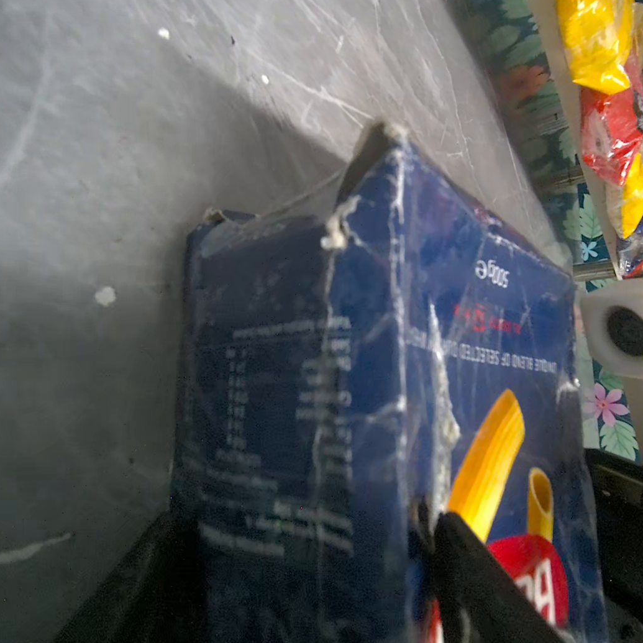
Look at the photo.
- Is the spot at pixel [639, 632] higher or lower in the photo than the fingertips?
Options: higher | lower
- lower
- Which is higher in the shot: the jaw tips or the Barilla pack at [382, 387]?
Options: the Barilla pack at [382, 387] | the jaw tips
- the Barilla pack at [382, 387]
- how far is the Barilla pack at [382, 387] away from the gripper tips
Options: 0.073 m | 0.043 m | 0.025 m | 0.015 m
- 0.043 m
